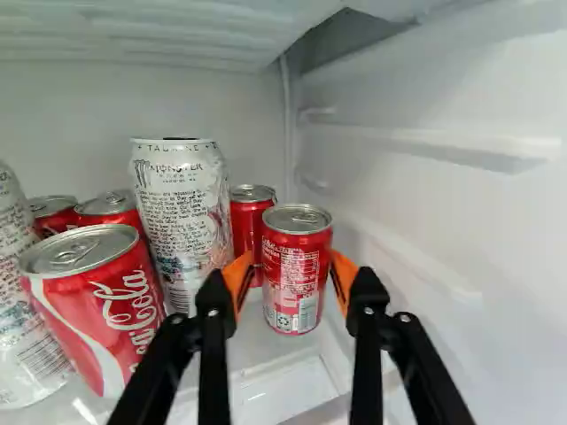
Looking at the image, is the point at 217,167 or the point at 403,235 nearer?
the point at 217,167

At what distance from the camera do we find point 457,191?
0.13 metres

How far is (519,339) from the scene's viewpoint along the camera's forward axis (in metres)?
0.11

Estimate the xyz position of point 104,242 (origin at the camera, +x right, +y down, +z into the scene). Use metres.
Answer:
(-0.108, 0.012, 0.120)

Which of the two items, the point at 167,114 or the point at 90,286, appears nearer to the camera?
the point at 90,286

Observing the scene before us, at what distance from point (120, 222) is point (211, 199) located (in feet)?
0.22

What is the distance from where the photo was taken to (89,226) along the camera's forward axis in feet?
0.43

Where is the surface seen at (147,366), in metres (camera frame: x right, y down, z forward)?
(-0.065, 0.065, 0.094)

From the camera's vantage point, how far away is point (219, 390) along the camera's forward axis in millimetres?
85

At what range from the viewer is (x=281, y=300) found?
0.549 ft

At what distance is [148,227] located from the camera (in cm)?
13.4

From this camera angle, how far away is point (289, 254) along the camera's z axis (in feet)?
0.50

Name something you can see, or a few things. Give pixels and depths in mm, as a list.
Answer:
- red can (298, 275): 157 mm

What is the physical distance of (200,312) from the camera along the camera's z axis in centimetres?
12.3

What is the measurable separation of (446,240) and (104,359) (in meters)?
0.22

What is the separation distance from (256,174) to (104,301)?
0.884 ft

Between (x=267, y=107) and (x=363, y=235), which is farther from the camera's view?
(x=267, y=107)

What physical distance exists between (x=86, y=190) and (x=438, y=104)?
38.3cm
